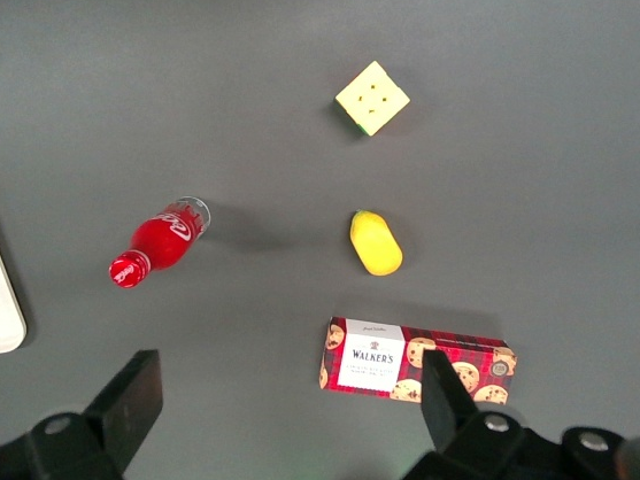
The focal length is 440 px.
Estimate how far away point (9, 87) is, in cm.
51.4
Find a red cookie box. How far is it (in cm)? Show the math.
Position in the image: (371, 357)
Endpoints: (324, 352), (510, 378)
Size in pixels = √((510 − 324)² + (378 − 352)²) = 188 px
Actual size ≈ 23.7 cm
Depth = focal length × actual size ÷ size in pixels = 440 × 23.7 ÷ 188 = 55.5 cm
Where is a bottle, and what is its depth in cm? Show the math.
Position in the image: (162, 240)
Endpoints: (142, 225), (177, 260)
Size in pixels = √((177 − 142)² + (260 − 225)²) = 49 px
Actual size ≈ 4.8 cm
Depth = focal length × actual size ÷ size in pixels = 440 × 4.8 ÷ 49 = 43.1 cm
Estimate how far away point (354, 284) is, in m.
0.570
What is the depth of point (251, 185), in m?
0.541
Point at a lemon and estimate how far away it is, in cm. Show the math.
Position in the image: (379, 252)
Endpoints: (357, 212), (390, 272)
Size in pixels = √((390 − 357)² + (272 − 212)²) = 68 px
Actual size ≈ 8.1 cm
Depth = focal length × actual size ÷ size in pixels = 440 × 8.1 ÷ 68 = 52.4 cm
